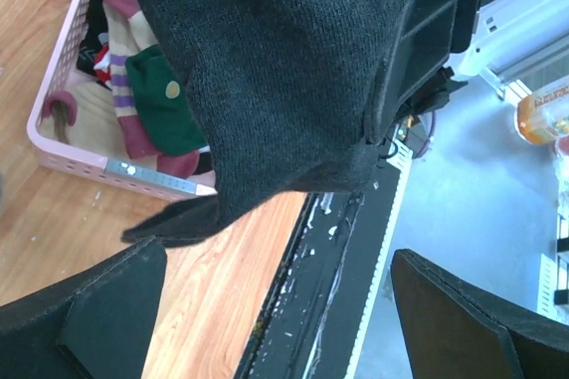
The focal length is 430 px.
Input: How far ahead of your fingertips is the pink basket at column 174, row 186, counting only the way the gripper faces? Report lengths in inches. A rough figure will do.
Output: Approximately 7 in.
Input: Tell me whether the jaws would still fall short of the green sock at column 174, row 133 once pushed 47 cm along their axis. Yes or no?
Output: no
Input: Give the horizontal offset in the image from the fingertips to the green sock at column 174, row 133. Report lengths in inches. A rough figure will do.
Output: That's 4 in left.
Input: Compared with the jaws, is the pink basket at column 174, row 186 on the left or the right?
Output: Should be left.
